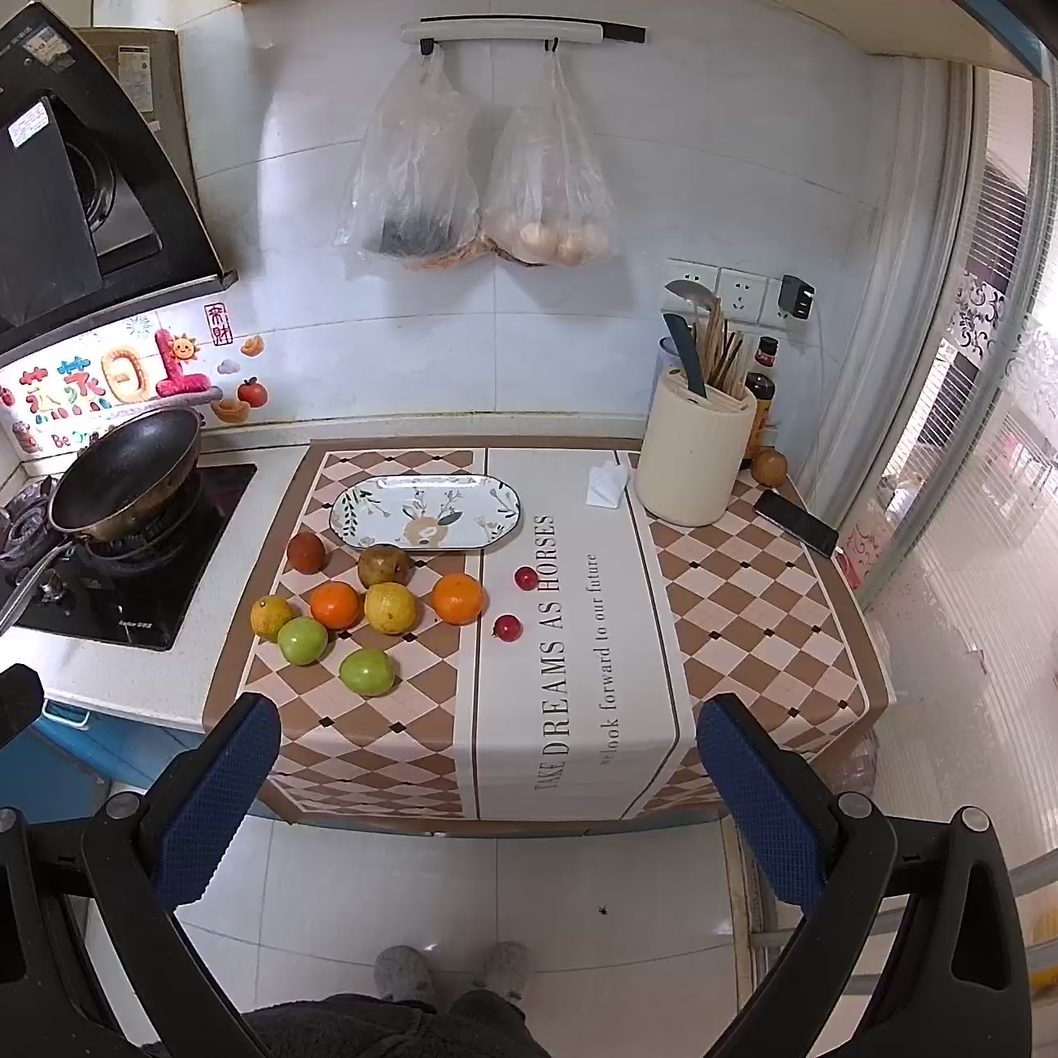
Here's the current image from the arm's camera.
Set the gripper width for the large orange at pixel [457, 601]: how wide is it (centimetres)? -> Probably around 6.3 centimetres.
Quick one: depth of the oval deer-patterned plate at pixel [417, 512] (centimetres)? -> Approximately 74.8 centimetres.
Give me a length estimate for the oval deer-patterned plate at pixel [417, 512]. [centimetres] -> Around 28.2 centimetres, longest side.
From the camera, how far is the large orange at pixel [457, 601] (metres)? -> Looks like 0.596 metres.
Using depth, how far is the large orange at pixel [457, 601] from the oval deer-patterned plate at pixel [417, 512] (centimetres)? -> Looks like 20.5 centimetres.
